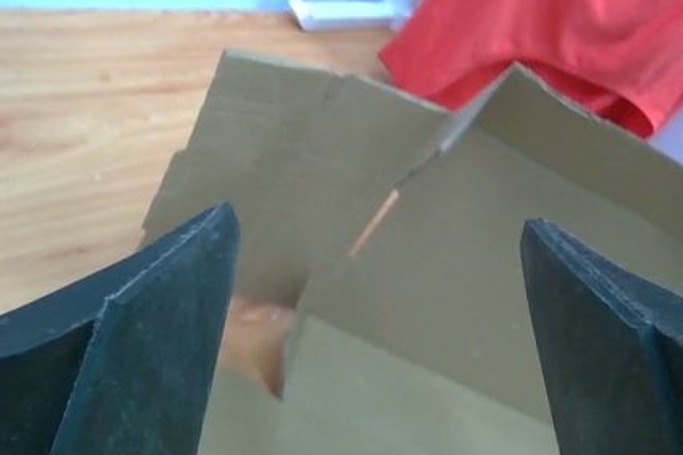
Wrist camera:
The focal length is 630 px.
the cardboard at (410, 419) distance along gripper axis:
4.8 centimetres
the cardboard at (410, 419) side relative to gripper (left/right):
right
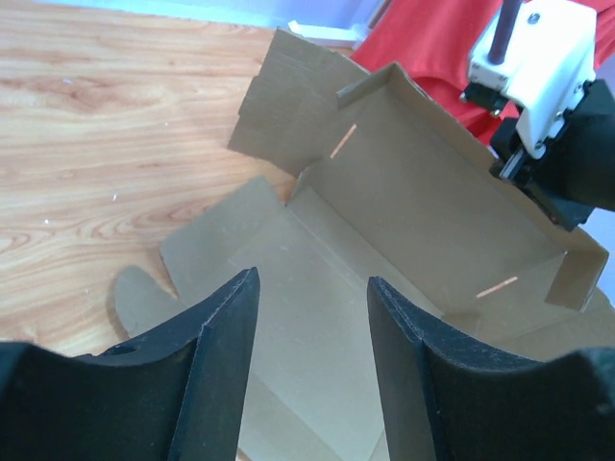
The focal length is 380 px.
the cardboard at (396, 201) distance along gripper axis:
24.5 centimetres
the cardboard at (396, 201) side relative to gripper (left/right):
right
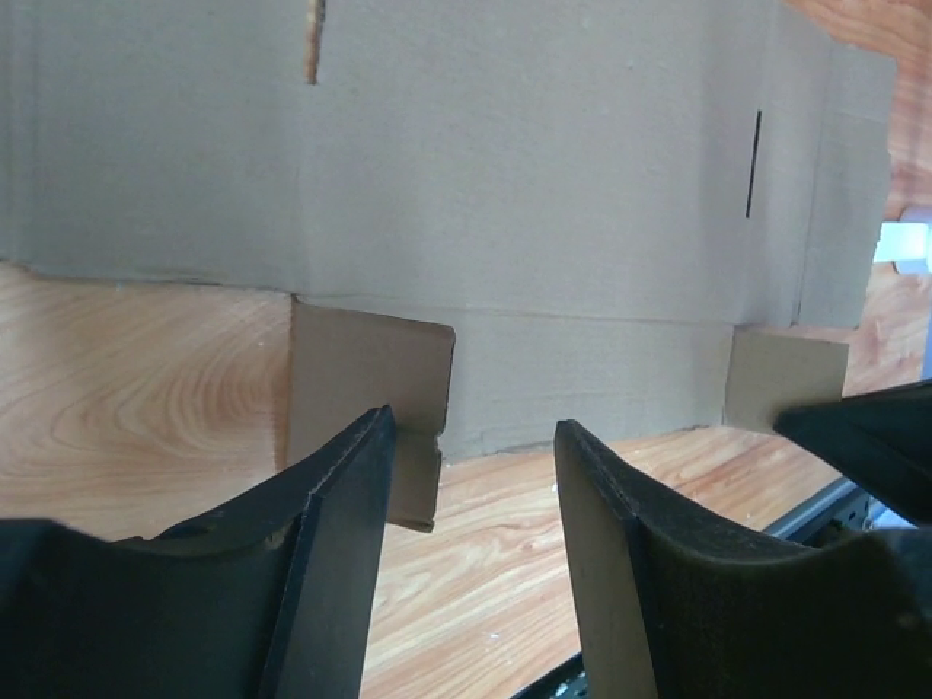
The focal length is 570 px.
the cardboard at (600, 185) distance along gripper axis:
13.3 centimetres
the cardboard at (600, 185) side relative to gripper (left/right):
right
